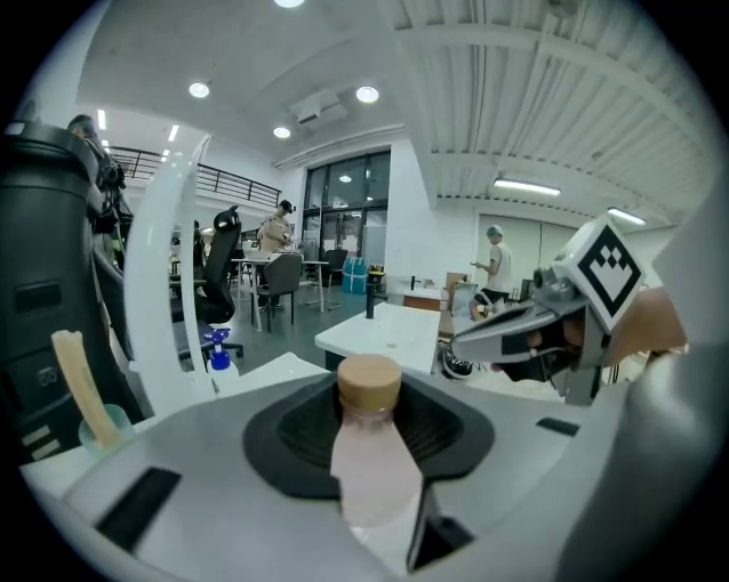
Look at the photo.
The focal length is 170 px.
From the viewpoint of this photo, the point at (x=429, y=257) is 396 cm away.
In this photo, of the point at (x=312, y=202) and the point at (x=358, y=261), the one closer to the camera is the point at (x=358, y=261).
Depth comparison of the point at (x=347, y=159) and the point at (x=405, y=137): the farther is the point at (x=347, y=159).
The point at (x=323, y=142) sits 420 cm from the camera.
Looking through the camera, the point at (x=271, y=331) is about 160 cm away.
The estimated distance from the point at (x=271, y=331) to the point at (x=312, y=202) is 507 cm.
